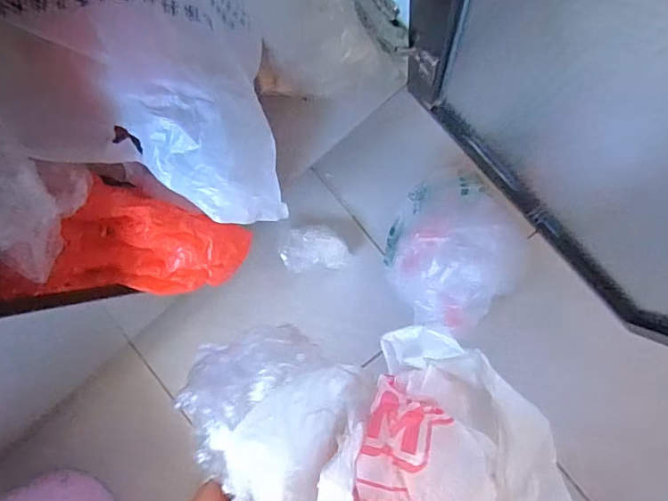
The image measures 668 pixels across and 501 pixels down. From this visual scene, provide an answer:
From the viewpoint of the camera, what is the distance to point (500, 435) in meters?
0.306

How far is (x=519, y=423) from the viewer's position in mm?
307

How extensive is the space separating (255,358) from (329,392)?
0.056 metres

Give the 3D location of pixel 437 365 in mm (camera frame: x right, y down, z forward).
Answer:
(63, 70, 311)

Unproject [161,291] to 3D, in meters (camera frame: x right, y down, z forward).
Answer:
(-0.176, 0.043, 0.510)

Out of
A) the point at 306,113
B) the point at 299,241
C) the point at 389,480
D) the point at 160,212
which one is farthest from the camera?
the point at 299,241

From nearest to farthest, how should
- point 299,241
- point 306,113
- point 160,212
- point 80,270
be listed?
point 160,212 < point 80,270 < point 306,113 < point 299,241

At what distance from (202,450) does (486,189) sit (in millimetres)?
435

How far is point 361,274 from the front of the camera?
2.465 feet

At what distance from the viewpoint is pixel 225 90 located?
14.89 inches

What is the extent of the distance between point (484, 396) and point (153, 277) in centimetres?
34.1

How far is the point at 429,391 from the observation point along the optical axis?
31.3 centimetres

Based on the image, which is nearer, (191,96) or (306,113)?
(191,96)

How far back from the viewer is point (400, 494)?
0.268 m

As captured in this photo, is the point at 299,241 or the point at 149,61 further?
the point at 299,241

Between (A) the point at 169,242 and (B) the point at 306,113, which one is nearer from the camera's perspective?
(A) the point at 169,242

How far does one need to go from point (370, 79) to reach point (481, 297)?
286 mm

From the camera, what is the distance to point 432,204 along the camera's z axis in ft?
2.059

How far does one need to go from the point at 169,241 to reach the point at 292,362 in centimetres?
18.4

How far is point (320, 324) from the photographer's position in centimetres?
77.7

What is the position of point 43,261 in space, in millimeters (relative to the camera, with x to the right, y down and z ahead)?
(-237, 9, 401)

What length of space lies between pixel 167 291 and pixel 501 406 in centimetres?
34.4

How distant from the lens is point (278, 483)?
0.985 ft
